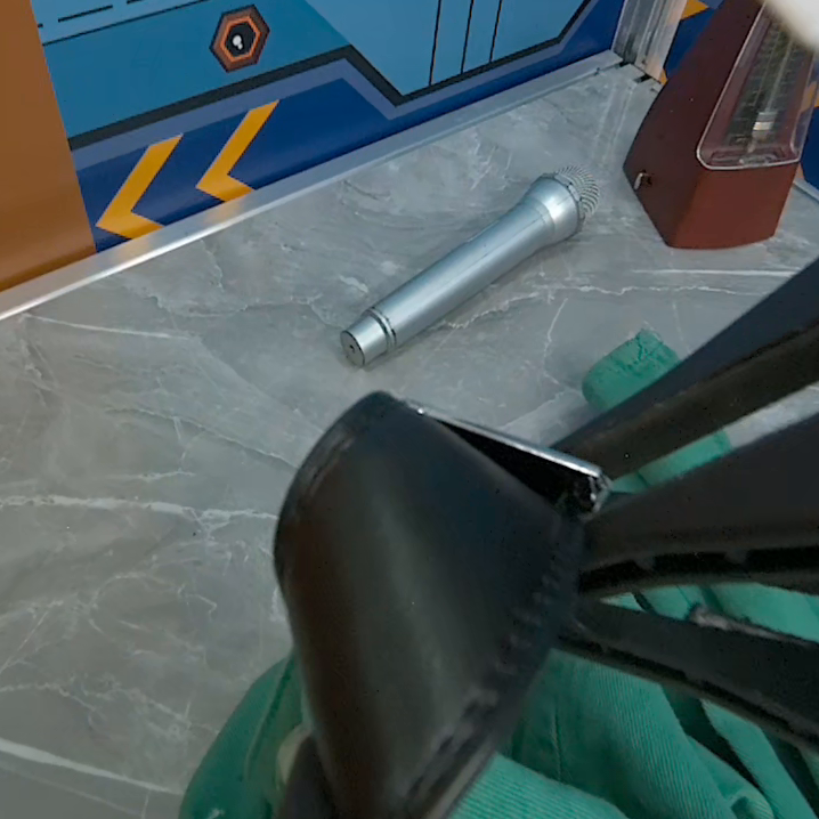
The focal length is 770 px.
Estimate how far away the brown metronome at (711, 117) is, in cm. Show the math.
Actual span ≈ 11.1 cm
Edges: (659, 91), (798, 160)
Apparent span = √((798 - 659)² + (160 - 91)²) = 155 px
Depth = focal length × actual span / apparent span = 770 × 11.1 / 155 = 55.1 cm
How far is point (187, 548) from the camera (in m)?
0.425
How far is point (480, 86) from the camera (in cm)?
73.9
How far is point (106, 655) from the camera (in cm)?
38.7
